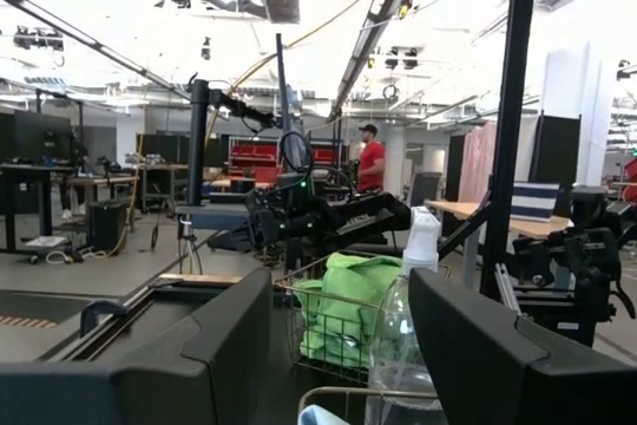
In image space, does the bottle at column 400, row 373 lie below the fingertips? yes
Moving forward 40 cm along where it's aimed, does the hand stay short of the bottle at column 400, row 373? no
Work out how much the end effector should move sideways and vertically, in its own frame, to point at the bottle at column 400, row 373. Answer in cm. right: 7.2 cm, then down: 19.2 cm
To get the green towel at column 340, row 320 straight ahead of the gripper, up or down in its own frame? down
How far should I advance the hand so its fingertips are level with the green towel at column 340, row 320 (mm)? 350 mm
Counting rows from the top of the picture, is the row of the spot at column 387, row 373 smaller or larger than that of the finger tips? larger
